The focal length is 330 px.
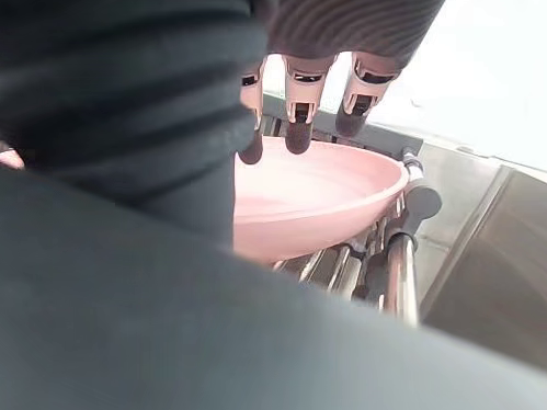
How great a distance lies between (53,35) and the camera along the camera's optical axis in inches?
1.74

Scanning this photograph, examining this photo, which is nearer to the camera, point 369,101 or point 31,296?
point 31,296

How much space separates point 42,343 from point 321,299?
0.04 meters

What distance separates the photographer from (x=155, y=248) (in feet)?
0.18

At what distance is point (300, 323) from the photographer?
0.125 feet

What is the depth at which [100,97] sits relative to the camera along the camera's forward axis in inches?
1.89

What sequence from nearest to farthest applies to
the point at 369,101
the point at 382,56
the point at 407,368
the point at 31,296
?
the point at 31,296, the point at 407,368, the point at 382,56, the point at 369,101

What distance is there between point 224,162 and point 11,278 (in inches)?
1.35

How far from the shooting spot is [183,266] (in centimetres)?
5.5

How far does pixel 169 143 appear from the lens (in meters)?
0.05

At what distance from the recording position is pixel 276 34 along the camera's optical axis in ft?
0.22

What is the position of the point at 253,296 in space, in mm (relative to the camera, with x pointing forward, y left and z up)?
(54, 3, -15)

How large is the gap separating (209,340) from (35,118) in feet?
0.14

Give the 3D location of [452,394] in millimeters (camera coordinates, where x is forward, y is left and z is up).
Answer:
(49, -27, -28)

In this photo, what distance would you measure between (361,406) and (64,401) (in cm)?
3.6

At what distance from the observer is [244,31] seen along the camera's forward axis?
51mm

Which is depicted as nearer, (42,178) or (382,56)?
(42,178)

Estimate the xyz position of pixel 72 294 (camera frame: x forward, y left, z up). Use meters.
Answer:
(0.031, 0.020, -0.009)

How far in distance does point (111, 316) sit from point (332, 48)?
0.203 ft

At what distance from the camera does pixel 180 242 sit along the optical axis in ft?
0.18

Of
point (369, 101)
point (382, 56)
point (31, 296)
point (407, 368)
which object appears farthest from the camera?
point (369, 101)

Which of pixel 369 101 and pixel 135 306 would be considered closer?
pixel 135 306
